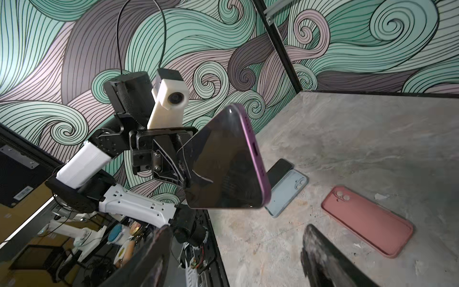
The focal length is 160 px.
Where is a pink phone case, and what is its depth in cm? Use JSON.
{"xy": [385, 230], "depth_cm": 31.1}
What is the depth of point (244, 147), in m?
0.11
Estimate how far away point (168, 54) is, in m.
0.66
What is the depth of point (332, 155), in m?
0.49
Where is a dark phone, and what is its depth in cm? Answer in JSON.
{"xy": [281, 168], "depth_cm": 56.9}
